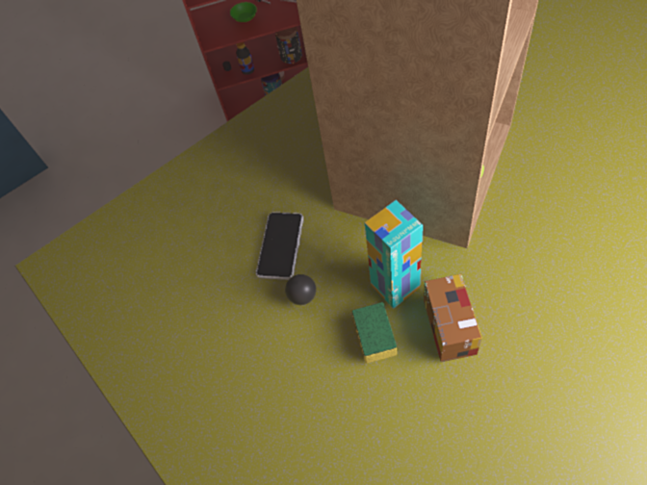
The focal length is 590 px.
Of the box at (394, 253) and the phone at (279, 245), the one with the larger depth is the phone.
Depth comparison of pixel (103, 192) and the ball at (300, 290): the farther is pixel (103, 192).
Pixel (426, 254) appears at a camera distance of one hundred twelve centimetres.
